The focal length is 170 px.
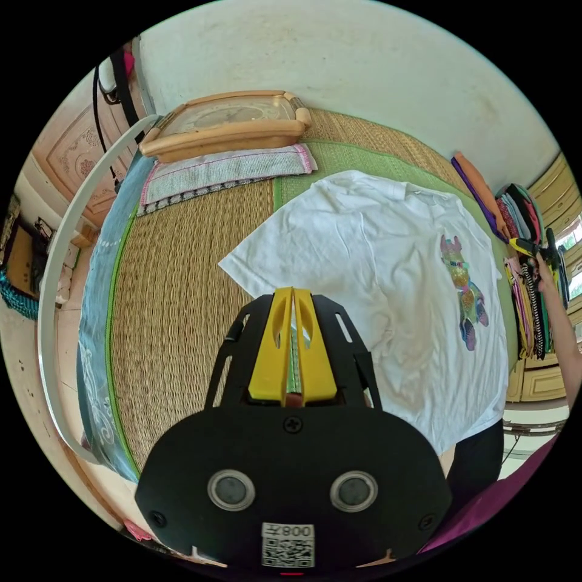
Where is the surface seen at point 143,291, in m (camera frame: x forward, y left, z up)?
(0.214, 0.242, 0.008)

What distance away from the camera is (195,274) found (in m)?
0.23

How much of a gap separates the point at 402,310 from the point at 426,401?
0.600 ft

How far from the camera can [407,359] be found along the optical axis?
0.778ft

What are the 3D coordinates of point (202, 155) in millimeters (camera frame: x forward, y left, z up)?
(277, 207, 323)

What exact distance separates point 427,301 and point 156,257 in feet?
1.65

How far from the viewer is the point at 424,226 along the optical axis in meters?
0.32

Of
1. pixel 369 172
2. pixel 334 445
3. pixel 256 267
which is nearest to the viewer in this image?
pixel 334 445

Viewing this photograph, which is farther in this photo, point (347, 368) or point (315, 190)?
point (315, 190)

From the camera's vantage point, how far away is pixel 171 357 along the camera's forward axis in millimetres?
200

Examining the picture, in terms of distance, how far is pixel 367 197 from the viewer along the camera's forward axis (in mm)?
300

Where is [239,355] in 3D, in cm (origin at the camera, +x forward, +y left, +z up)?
(7.4, 2.5, -2.7)

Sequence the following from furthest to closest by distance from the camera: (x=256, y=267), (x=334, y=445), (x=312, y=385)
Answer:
(x=256, y=267)
(x=312, y=385)
(x=334, y=445)

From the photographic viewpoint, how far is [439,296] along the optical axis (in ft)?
0.92

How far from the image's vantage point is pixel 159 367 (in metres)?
0.19

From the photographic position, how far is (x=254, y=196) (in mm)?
280

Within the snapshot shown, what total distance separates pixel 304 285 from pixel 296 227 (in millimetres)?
100

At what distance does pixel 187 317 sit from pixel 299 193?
28.9 centimetres

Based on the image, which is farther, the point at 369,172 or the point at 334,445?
the point at 369,172

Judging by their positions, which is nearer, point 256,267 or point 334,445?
point 334,445

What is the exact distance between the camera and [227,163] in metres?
0.26

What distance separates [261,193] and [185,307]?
0.791 ft

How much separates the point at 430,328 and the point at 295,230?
30.6 centimetres
